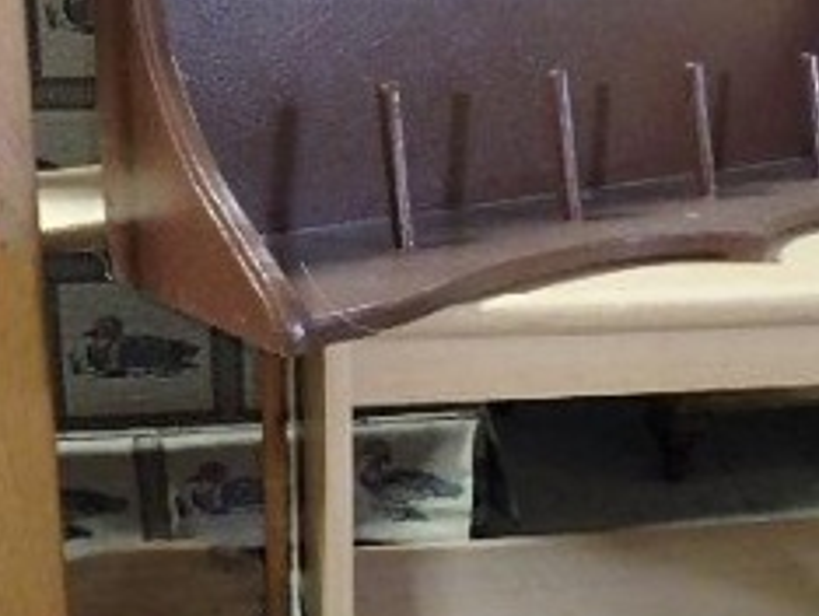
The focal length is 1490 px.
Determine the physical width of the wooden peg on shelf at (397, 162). Roughly 1.2 cm
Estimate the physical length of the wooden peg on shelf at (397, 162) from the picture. Roughly 11.7 cm
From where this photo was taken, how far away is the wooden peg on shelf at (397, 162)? Roughly 105.3 cm
